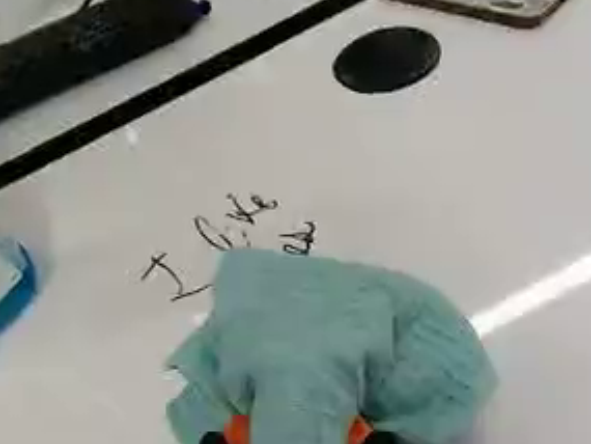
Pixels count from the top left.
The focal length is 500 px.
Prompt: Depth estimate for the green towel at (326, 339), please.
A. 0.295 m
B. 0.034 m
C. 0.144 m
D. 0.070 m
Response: C

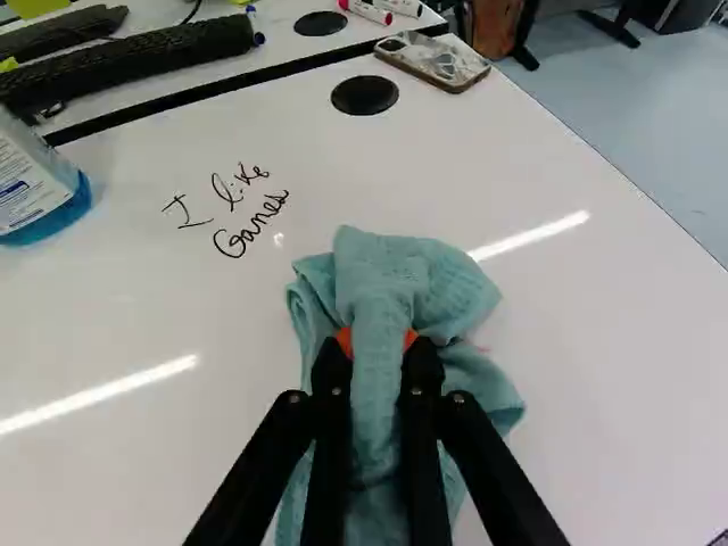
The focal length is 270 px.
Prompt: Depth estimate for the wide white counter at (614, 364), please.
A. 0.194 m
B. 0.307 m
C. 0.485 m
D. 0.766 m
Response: A

